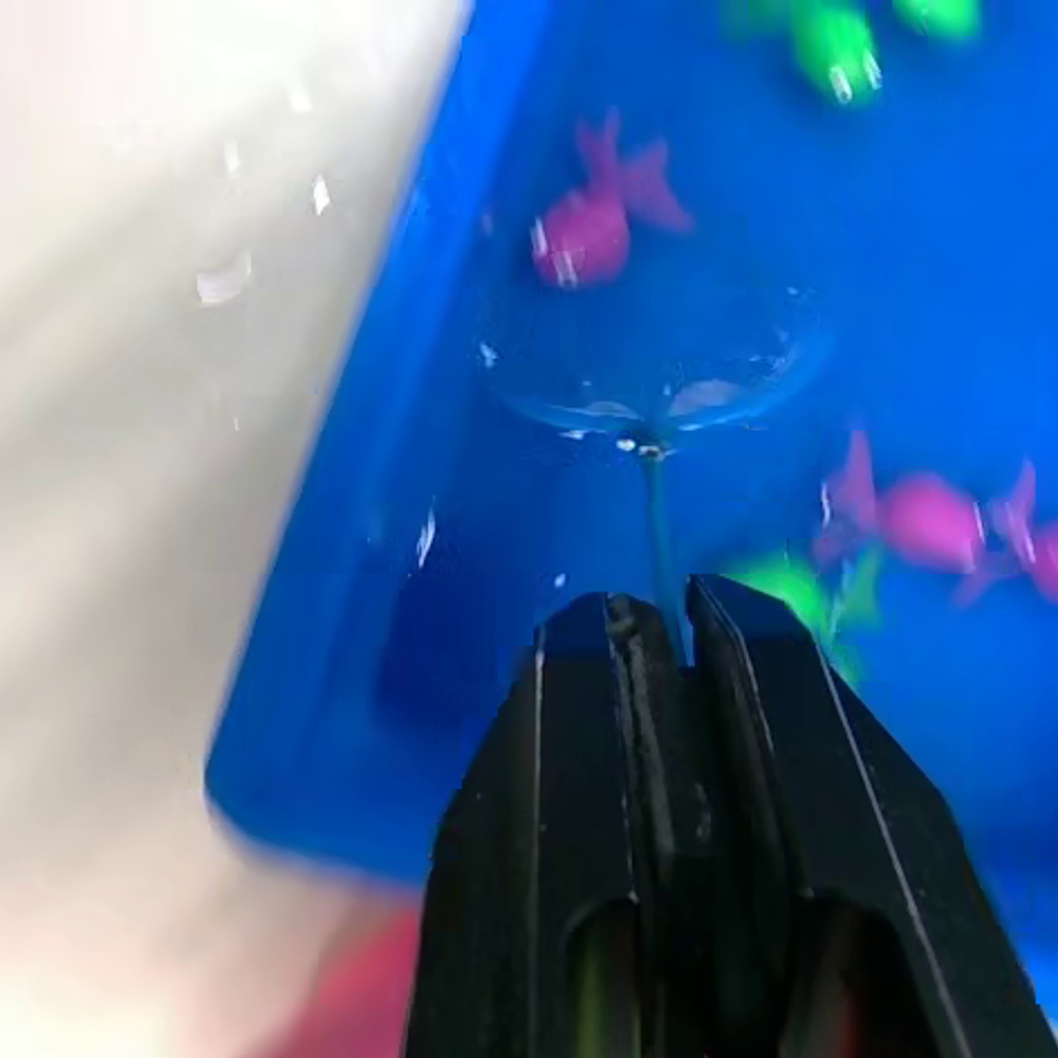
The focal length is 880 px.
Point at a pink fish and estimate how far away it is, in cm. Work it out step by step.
Pixel: (583, 234)
Edges: (534, 221), (663, 177)
Span in pixels = sqrt((663 - 534)^2 + (221 - 177)^2) = 136 px
Real span ≈ 2.9 cm
Distance = focal length * real span / span in pixels = 880 * 2.9 / 136 = 18.8 cm
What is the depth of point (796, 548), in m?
0.171
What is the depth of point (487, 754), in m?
0.066
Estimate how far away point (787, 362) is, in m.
0.179
